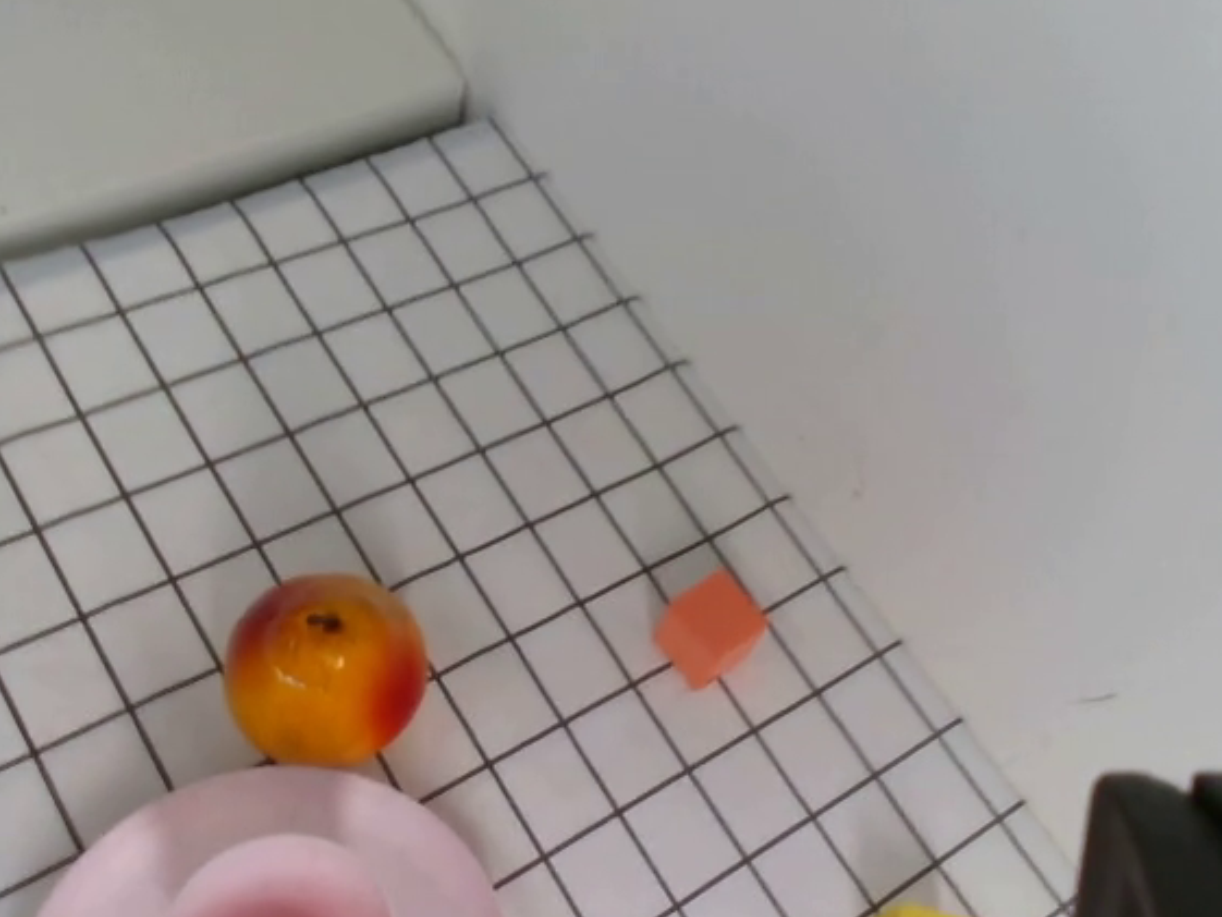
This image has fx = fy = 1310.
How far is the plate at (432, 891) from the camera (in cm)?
51.9
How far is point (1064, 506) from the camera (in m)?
0.529
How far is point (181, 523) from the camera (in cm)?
63.4
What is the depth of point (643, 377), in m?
0.736
